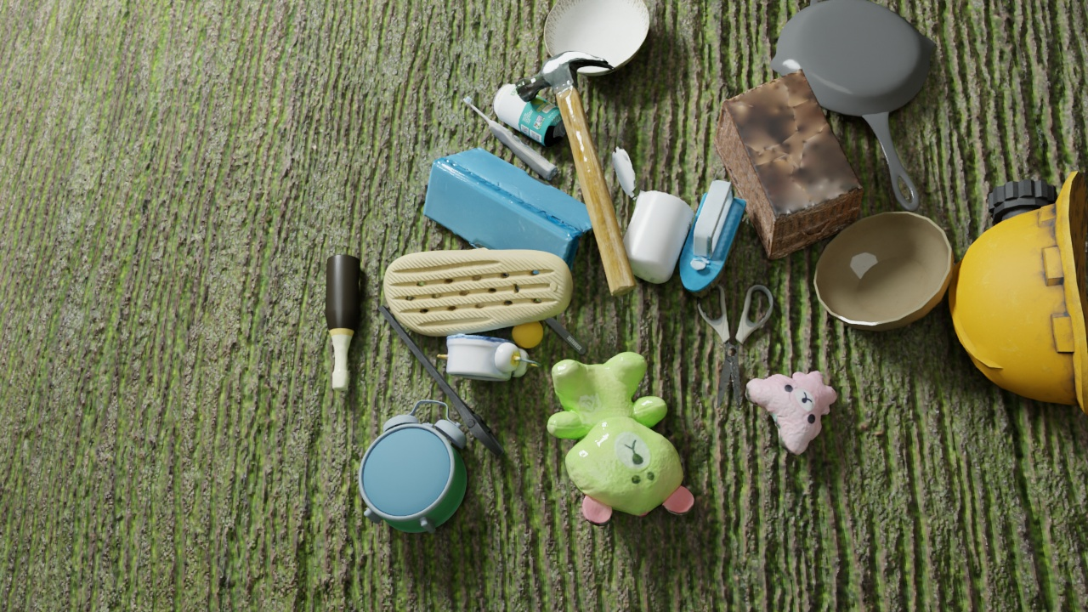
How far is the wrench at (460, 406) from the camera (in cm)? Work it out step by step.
Edge pixels: (378, 308), (502, 454)
Physical size parallel to the image plane ≈ 24.6 cm
Apparent size = √((502 − 378)² + (454 − 308)²) = 192 px
Focal length ≈ 780 px
Distance from the camera = focal length × physical size ÷ apparent size = 780 × 24.6 ÷ 192 = 99.9 cm
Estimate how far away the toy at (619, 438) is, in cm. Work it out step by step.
Edge pixels: (591, 364), (636, 516)
Physical size parallel to the image plane ≈ 18.6 cm
Apparent size = √((636 − 591)² + (516 − 364)²) = 159 px
Distance from the camera = focal length × physical size ÷ apparent size = 780 × 18.6 ÷ 159 = 91.2 cm
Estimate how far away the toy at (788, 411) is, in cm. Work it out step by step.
Edge pixels: (751, 379), (804, 450)
Physical size parallel to the image plane ≈ 10.4 cm
Apparent size = √((804 − 751)² + (450 − 379)²) = 89 px
Distance from the camera = focal length × physical size ÷ apparent size = 780 × 10.4 ÷ 89 = 91.1 cm
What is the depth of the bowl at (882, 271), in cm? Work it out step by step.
Edge pixels: (815, 271), (952, 271)
Physical size parallel to the image plane ≈ 16.1 cm
Apparent size = 952 − 815 = 137 px
Distance from the camera = focal length × physical size ÷ apparent size = 780 × 16.1 ÷ 137 = 91.7 cm
